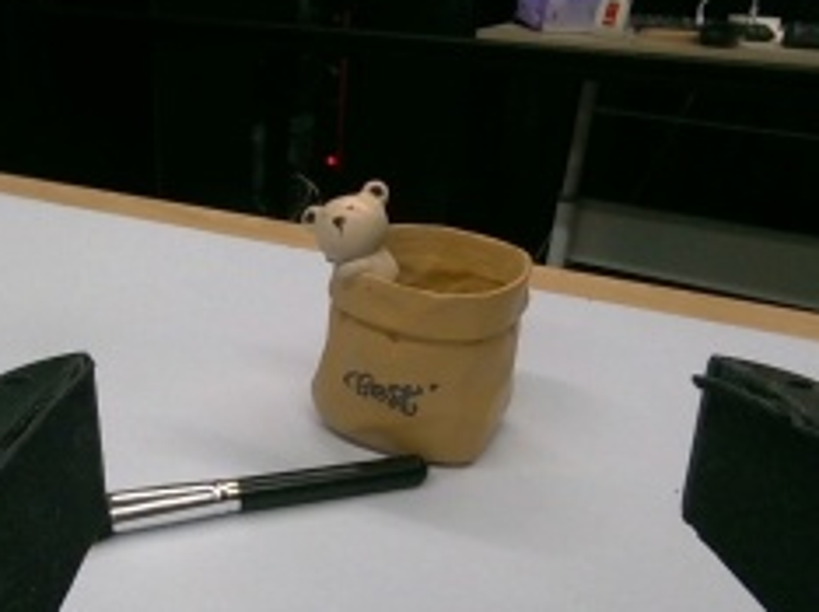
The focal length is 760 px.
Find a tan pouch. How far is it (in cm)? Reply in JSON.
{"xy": [425, 351], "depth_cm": 28.1}
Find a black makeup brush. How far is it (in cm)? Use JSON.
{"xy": [271, 487], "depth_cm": 28.0}
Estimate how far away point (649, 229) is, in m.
1.653
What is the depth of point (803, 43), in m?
1.206
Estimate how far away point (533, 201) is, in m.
1.848
